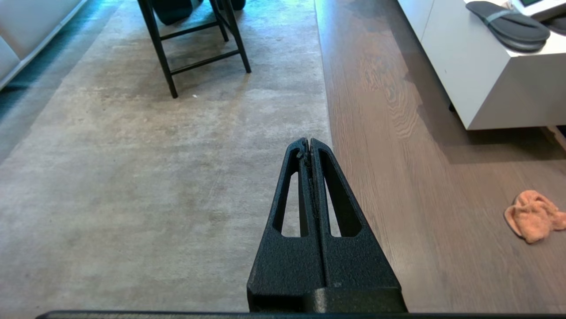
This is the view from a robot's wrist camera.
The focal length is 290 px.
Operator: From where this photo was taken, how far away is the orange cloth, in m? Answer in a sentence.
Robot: It's roughly 0.883 m from the lens.
